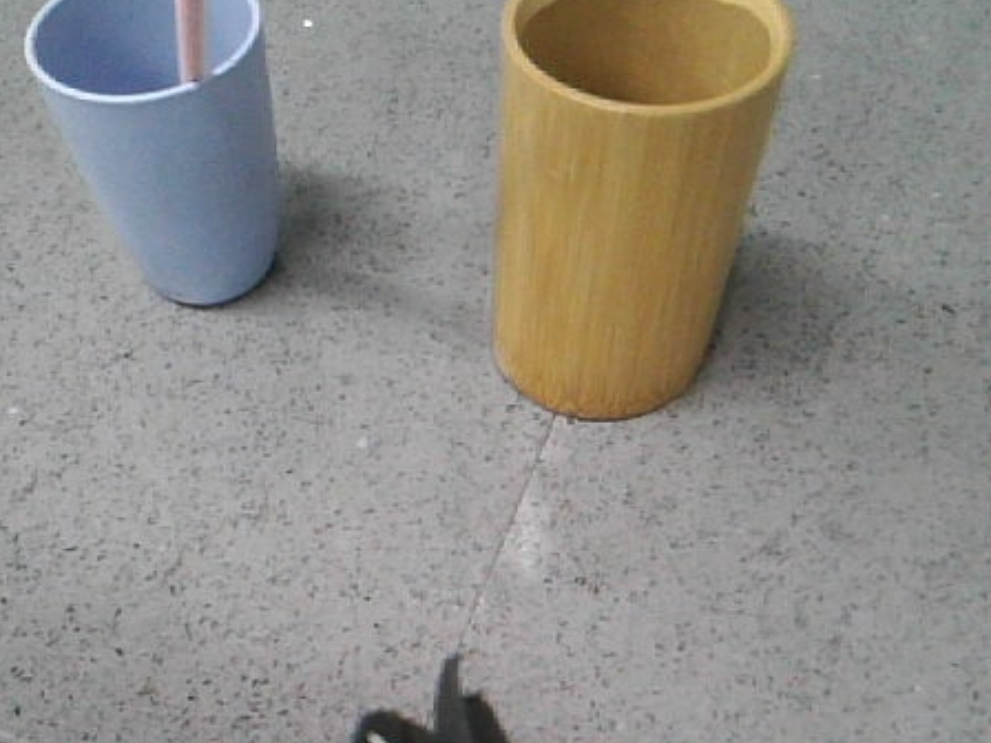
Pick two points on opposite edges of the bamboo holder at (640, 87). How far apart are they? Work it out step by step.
Actual size ≈ 7.4 cm
Edge pixels: (499, 197), (747, 204)
Apparent size = √((747 - 499)² + (204 - 197)²) = 248 px
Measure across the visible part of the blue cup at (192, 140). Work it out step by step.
Actual size ≈ 6.9 cm
Edge pixels: (73, 153), (274, 132)
Apparent size = √((274 - 73)² + (153 - 132)²) = 202 px
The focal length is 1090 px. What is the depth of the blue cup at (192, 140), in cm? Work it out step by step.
Depth = focal length · actual size / apparent size = 1090 · 6.9 / 202 = 37.2 cm
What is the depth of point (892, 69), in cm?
50.0
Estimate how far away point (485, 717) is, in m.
0.110
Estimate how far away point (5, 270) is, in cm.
45.4
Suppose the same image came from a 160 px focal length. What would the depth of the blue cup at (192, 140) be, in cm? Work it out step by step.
Depth = focal length · actual size / apparent size = 160 · 6.9 / 202 = 5.5 cm
